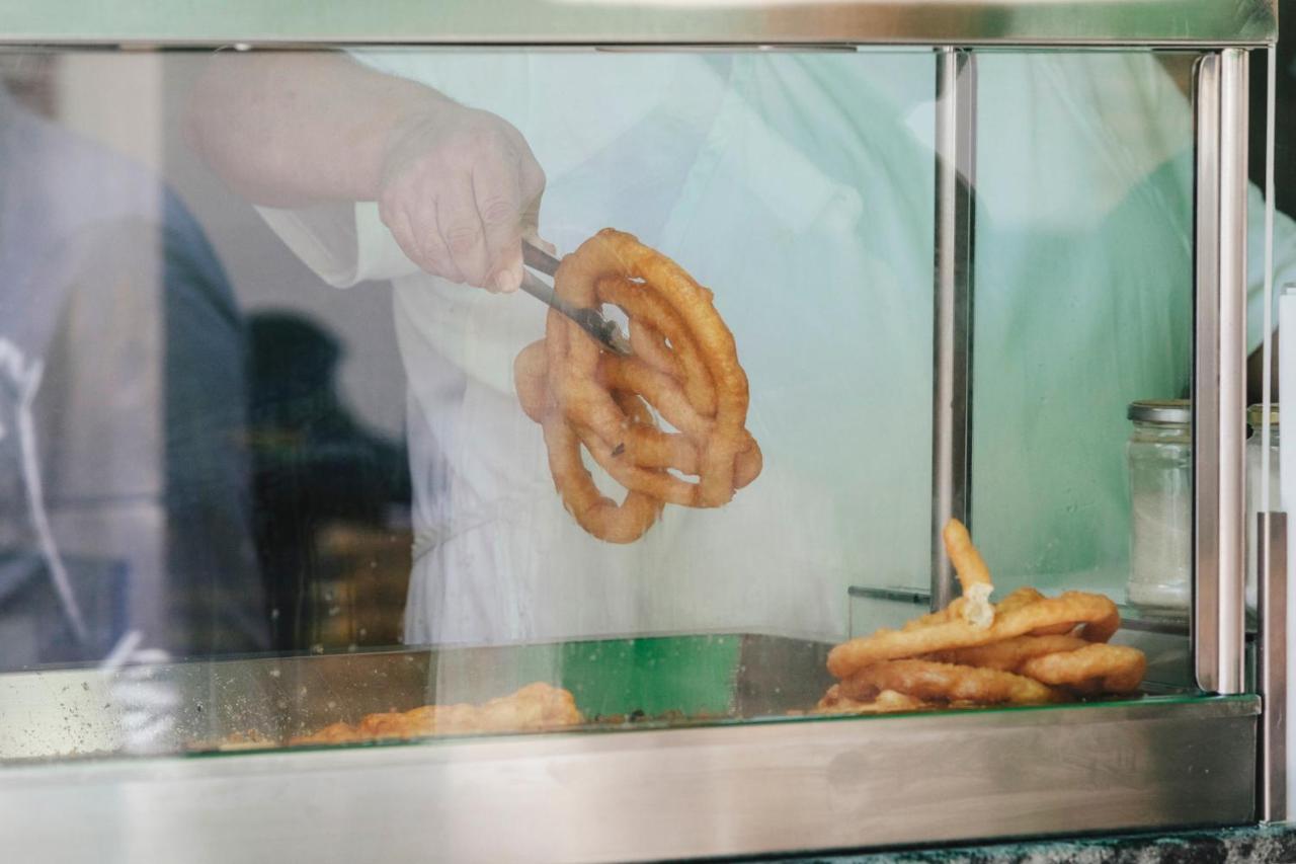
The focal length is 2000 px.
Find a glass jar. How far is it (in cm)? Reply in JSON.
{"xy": [1160, 506], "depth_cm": 122.8}
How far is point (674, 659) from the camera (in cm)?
118.9
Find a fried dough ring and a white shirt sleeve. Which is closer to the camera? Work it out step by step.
Fried dough ring: at (635, 387), depth ~ 119.1 cm
White shirt sleeve: at (341, 241), depth ~ 133.7 cm
Comparison: 119.1 < 133.7
Closer: fried dough ring
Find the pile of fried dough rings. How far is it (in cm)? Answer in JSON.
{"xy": [985, 650], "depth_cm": 117.5}
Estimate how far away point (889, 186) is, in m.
1.35
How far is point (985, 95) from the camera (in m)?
1.30
